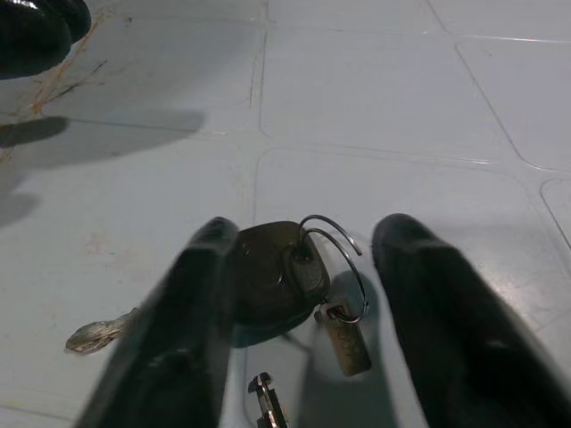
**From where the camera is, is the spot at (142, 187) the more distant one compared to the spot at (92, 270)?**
Yep.

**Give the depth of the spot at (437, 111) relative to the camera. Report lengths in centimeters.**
Approximately 16.2 centimetres.

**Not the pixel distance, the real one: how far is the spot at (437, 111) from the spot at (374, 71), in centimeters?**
Approximately 3.9 centimetres.

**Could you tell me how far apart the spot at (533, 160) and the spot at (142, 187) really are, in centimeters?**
Approximately 15.4 centimetres.

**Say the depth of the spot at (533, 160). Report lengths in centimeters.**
Approximately 14.5 centimetres.

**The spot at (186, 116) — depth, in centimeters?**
Approximately 16.1 centimetres.

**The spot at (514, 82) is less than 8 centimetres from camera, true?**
Nope.

